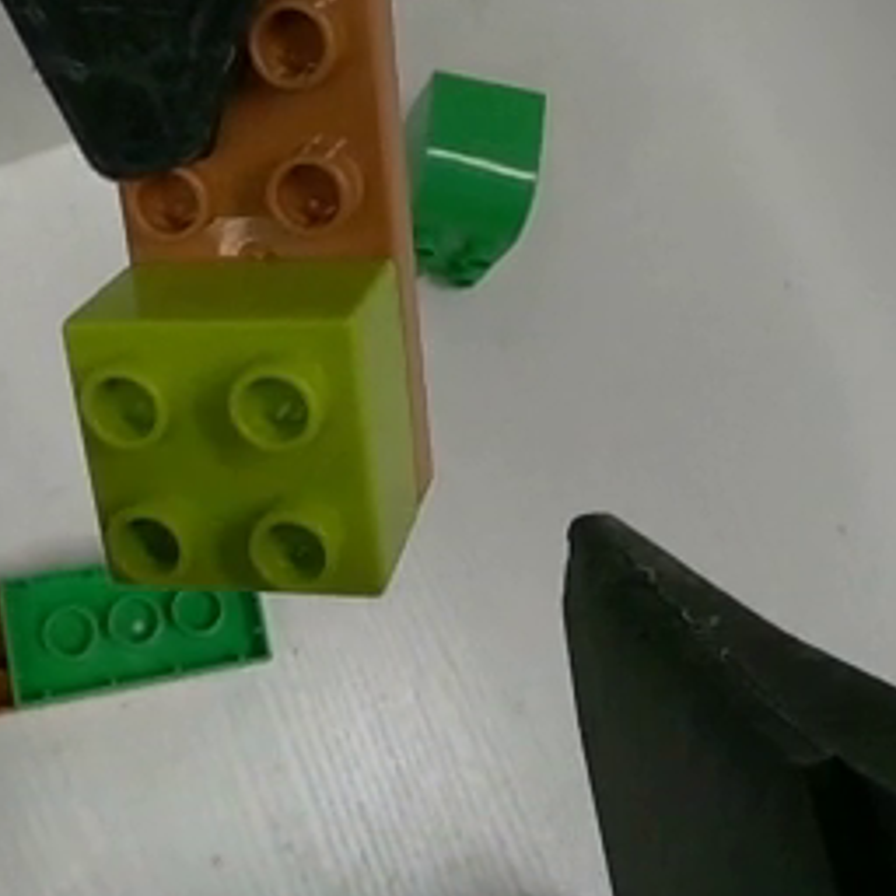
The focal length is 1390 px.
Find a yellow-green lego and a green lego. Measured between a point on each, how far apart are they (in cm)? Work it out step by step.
Yellow-green lego: pixel (243, 386), depth: about 13.6 cm
Green lego: pixel (477, 131), depth: about 36.5 cm
Difference in the image plane: about 8.4 cm
Depth difference = 36.5 - 13.6 = 22.9 cm
Total distance = sqrt(difference in the image plane^2 + depth difference^2) = sqrt(8.4^2 + 22.9^2) = 24.4 cm
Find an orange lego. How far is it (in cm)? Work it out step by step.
Position in the image: (306, 176)
Edges: (132, 246), (411, 219)
Size in pixels = sqrt((411 - 132)^2 + (246 - 219)^2) = 280 px
Physical size: about 3.1 cm
Distance = focal length * physical size / size in pixels = 1390 * 3.1 / 280 = 15.4 cm
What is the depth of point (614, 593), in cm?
12.6
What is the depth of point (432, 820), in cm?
36.2
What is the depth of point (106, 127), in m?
0.14
